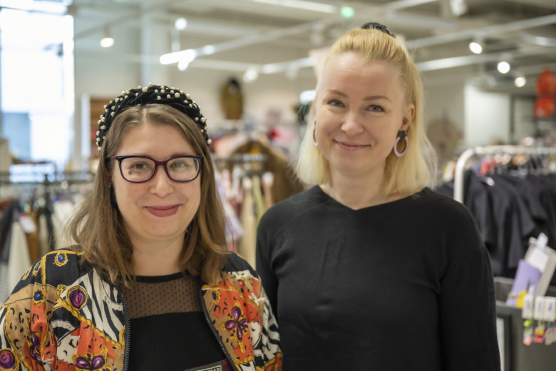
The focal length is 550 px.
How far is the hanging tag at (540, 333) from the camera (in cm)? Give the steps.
Opposite edges: (541, 320), (538, 343)
True size ≈ 9.3 cm
Size in the image = sqrt((541 - 538)^2 + (343 - 320)^2) = 23 px
Distance = focal length * true size / size in the image = 550 * 9.3 / 23 = 222.4 cm
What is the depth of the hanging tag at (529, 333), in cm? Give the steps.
Opposite edges: (528, 319), (527, 345)
True size ≈ 11.1 cm
Size in the image = sqrt((528 - 527)^2 + (345 - 319)^2) = 26 px
Distance = focal length * true size / size in the image = 550 * 11.1 / 26 = 234.8 cm
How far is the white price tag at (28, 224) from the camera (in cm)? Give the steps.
Opposite edges: (22, 213), (31, 233)
True size ≈ 13.8 cm
Size in the image = sqrt((31 - 22)^2 + (233 - 213)^2) = 22 px
Distance = focal length * true size / size in the image = 550 * 13.8 / 22 = 345.0 cm
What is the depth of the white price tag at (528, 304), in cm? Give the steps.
Opposite edges: (528, 293), (527, 319)
True size ≈ 10.6 cm
Size in the image = sqrt((528 - 527)^2 + (319 - 293)^2) = 26 px
Distance = focal length * true size / size in the image = 550 * 10.6 / 26 = 224.2 cm
